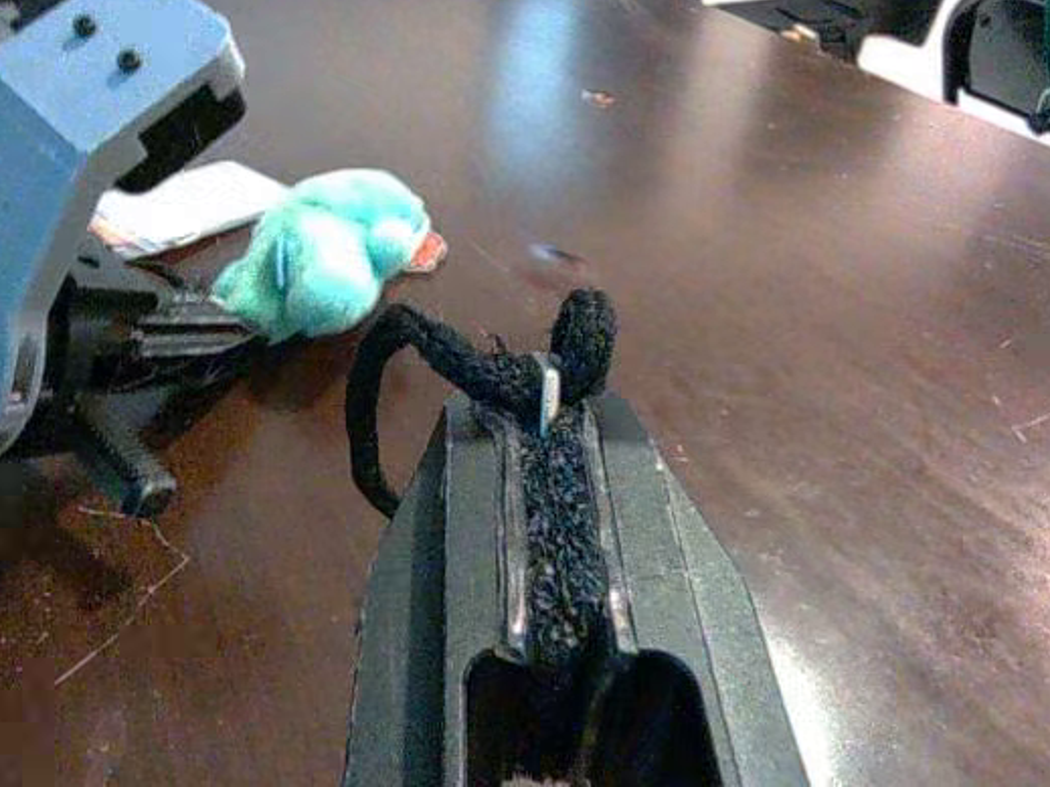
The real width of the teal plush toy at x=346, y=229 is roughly 0.051 metres.
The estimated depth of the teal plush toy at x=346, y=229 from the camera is 0.295 metres.
